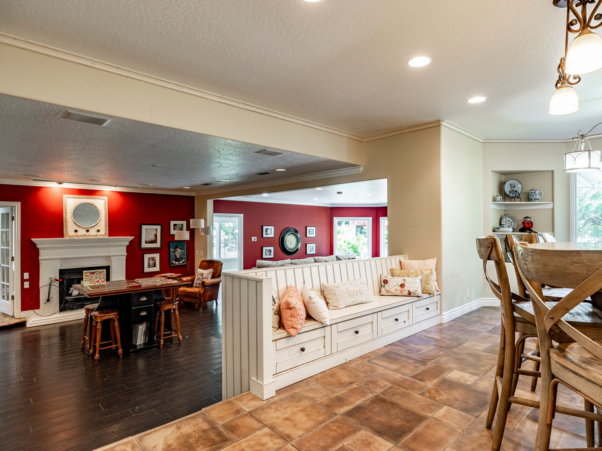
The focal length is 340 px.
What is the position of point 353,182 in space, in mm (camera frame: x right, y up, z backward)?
(879, 710, -5571)

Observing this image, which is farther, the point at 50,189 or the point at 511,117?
the point at 50,189

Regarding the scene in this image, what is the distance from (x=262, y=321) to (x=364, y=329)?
1363mm

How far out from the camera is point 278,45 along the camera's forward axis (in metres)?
2.60

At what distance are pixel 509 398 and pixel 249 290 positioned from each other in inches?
73.5

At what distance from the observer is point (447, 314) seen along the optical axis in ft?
15.1

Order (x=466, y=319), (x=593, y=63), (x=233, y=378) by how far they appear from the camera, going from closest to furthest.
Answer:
1. (x=593, y=63)
2. (x=233, y=378)
3. (x=466, y=319)

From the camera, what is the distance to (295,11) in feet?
7.17

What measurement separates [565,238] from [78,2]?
22.1 feet

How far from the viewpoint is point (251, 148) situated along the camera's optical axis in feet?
13.2

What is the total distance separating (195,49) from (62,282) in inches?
243

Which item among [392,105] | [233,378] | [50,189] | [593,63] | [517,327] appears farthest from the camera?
[50,189]

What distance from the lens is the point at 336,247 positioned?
12768mm

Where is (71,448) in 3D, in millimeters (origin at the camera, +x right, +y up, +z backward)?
(-1736, -1689, -2585)

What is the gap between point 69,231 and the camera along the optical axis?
22.9 ft

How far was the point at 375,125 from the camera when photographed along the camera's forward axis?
182 inches

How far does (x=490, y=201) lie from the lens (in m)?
5.47

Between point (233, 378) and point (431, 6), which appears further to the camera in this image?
point (233, 378)

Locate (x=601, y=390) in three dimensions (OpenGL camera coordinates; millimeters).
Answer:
(843, -464, -934)

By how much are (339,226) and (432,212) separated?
8281 mm

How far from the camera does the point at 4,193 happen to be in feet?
20.7

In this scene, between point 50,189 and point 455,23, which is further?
point 50,189

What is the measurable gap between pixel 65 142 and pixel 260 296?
2.94 meters
